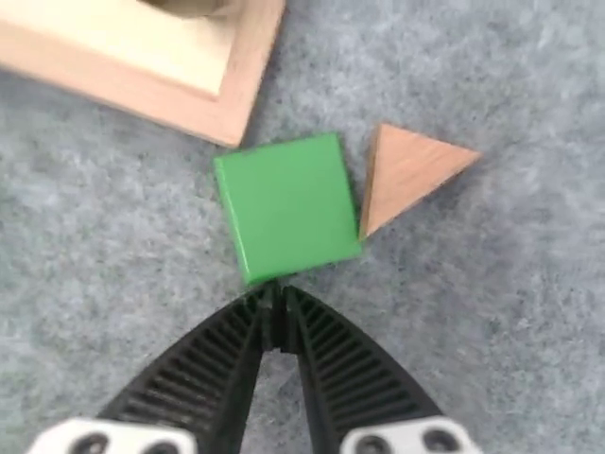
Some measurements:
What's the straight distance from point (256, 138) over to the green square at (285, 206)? approximately 0.9 in
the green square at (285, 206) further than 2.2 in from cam yes
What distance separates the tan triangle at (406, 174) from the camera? approximately 4.9 in
